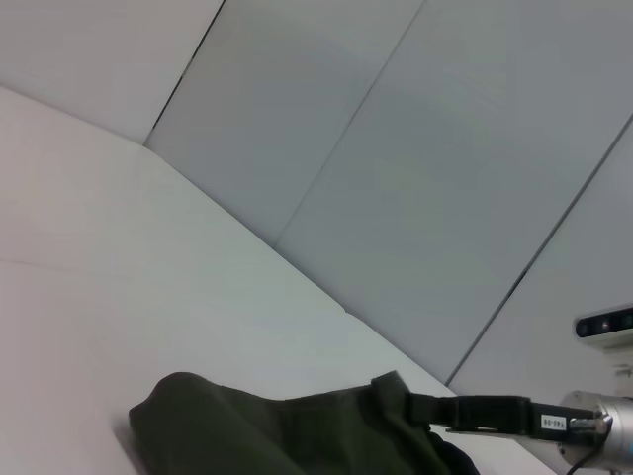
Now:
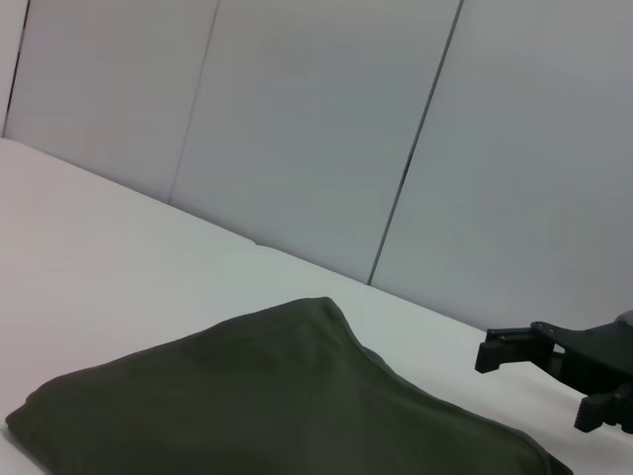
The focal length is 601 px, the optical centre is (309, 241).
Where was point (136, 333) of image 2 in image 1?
[238, 368]
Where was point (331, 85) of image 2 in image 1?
[462, 182]
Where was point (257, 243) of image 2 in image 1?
[346, 311]
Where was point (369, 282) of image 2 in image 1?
[447, 383]
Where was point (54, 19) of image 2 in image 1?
[223, 58]
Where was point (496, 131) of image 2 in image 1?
[620, 271]
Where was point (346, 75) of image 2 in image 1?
[480, 177]
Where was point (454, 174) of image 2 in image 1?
[565, 301]
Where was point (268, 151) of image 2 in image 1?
[382, 226]
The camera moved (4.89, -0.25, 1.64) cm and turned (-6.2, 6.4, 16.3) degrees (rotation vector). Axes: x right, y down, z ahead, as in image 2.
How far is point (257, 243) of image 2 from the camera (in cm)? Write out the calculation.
Match in image 1: (346, 311)
Lens distortion: small
Corrected for the turn = (346, 311) rotated by (6.2, -6.4, -16.3) degrees = (288, 243)
Shift in x = 288 - 257 = 31 px
Pixels from centre = 288 - 309 = -21 px
Depth = (focal length * move right - pixels from centre * move ahead) / shift = (601 * 4.89 - (-21) * 1.64) / 31 = (2938.89 - (-34.44)) / 31 = 2973.33 / 31 = 95.9 cm
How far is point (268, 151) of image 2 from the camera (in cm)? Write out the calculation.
Match in image 1: (382, 226)
Lens distortion: small
Corrected for the turn = (382, 226) rotated by (6.2, -6.4, -16.3) degrees = (299, 151)
Shift in x = 299 - 268 = 31 px
Pixels from centre = 299 - 309 = -10 px
Depth = (focal length * move right - pixels from centre * move ahead) / shift = (601 * 4.89 - (-10) * 1.64) / 31 = (2938.89 - (-16.4)) / 31 = 2955.29 / 31 = 95.3 cm
